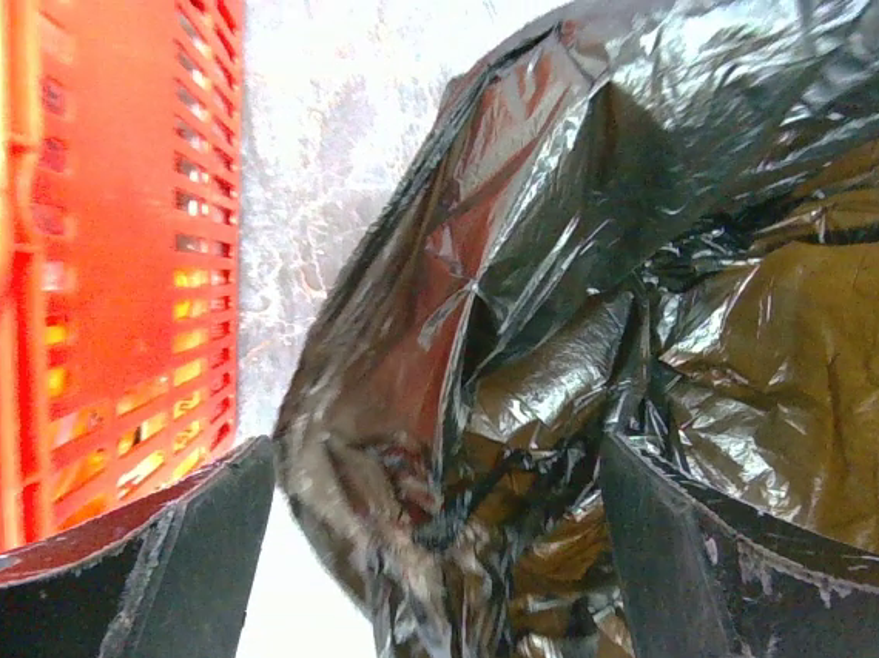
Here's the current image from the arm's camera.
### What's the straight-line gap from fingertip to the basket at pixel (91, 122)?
Around 147 millimeters to the basket at pixel (91, 122).

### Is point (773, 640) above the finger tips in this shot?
No.

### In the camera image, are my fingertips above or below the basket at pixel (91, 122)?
The fingertips appear below the basket at pixel (91, 122) in the camera image.

